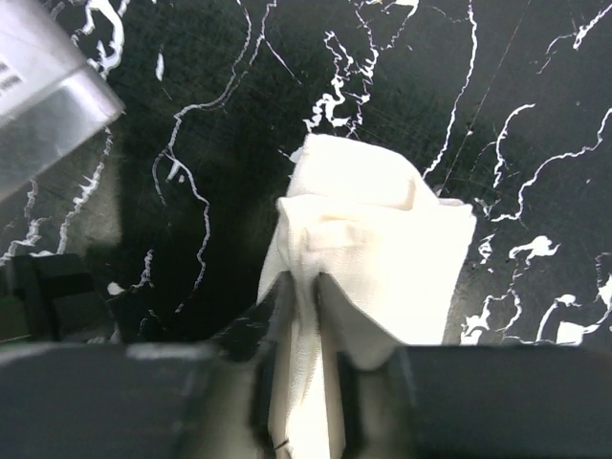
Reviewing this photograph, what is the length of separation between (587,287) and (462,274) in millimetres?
63

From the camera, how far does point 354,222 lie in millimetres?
142

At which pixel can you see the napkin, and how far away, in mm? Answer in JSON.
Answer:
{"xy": [382, 240], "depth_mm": 143}

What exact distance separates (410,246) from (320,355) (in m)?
0.054

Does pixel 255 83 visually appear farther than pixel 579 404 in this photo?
Yes

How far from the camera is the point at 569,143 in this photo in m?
0.168

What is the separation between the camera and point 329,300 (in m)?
0.112

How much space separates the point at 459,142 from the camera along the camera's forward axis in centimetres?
16.5

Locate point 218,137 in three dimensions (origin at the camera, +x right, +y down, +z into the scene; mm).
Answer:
(-38, -41, 157)

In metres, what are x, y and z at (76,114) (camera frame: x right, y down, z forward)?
(-0.040, -0.020, 0.063)

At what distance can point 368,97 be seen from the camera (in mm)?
160

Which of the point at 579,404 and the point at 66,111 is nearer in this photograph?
the point at 579,404

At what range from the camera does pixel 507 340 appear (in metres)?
0.176

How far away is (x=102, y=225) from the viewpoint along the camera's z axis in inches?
6.20

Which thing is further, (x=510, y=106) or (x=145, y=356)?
(x=510, y=106)

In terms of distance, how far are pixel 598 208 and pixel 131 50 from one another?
21.8 centimetres

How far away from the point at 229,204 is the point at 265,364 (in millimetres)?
108

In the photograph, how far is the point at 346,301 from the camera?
11.0cm
